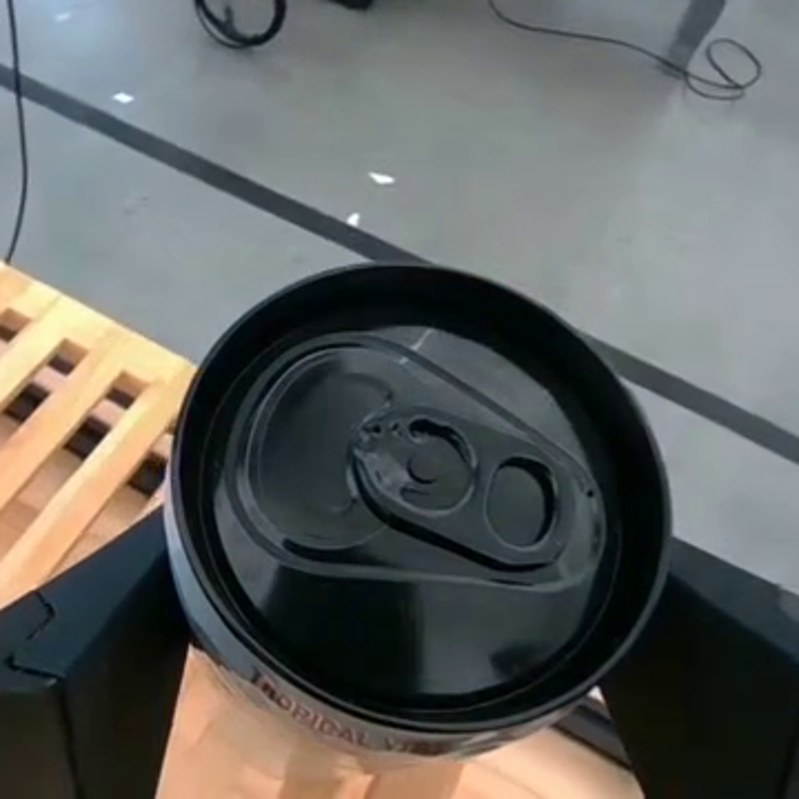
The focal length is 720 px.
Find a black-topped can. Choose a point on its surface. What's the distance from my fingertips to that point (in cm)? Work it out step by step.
Where the fingertips would meet: pixel (393, 526), depth ≈ 10.9 cm
Black-topped can: pixel (420, 502), depth ≈ 7.9 cm
Ahead = object depth - fingertip depth = 7.9 - 10.9 = -3.0 cm
Right of the fingertips ≈ 0.0 cm
Down from the fingertips ≈ -0.8 cm
Total distance = √(ahead² + right² + down²) = √((-3.0)² + 0.0² + (-0.8)²) = 3.1 cm
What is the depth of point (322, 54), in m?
2.104
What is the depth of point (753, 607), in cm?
7.0
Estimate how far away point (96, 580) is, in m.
0.077
